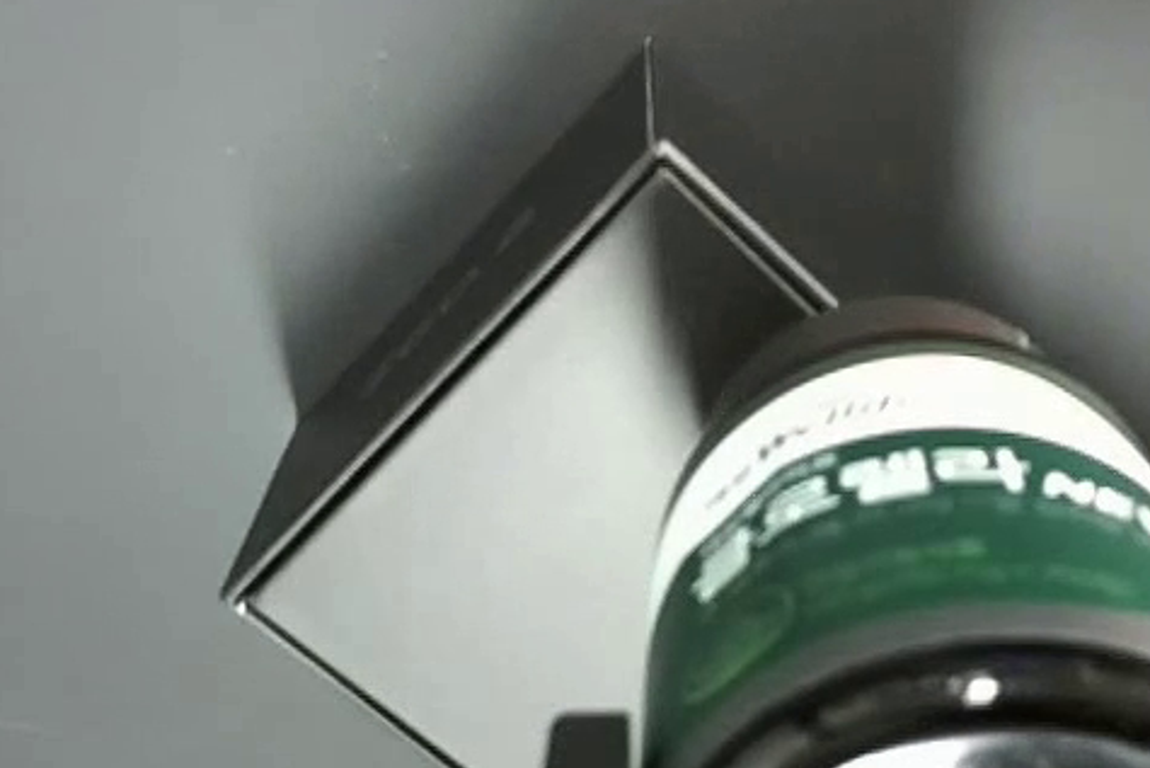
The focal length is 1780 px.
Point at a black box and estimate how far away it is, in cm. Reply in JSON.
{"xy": [444, 553], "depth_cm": 28.6}
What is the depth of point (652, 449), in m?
0.276
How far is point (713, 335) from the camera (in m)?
0.266
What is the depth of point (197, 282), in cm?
34.0
